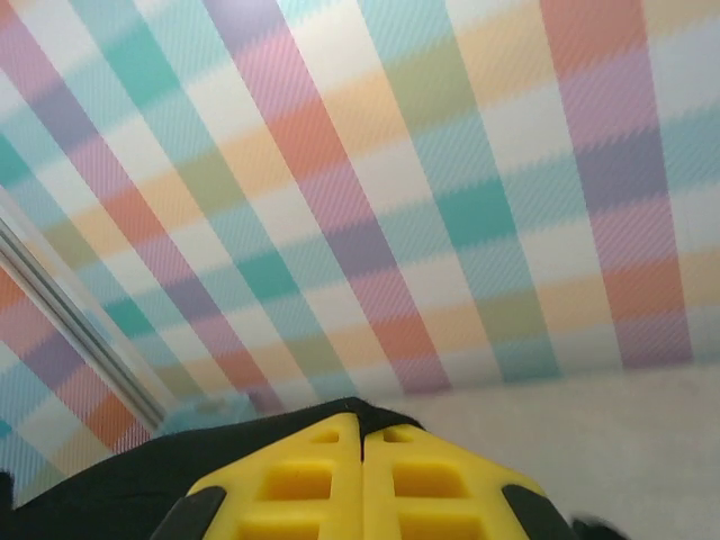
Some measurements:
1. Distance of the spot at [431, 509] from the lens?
2.3 in
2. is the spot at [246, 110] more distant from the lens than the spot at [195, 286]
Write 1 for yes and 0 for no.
0
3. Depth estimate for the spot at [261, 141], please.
23.9 in
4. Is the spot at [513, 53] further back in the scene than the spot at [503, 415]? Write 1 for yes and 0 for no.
0
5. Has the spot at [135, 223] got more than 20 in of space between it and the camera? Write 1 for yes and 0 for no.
1
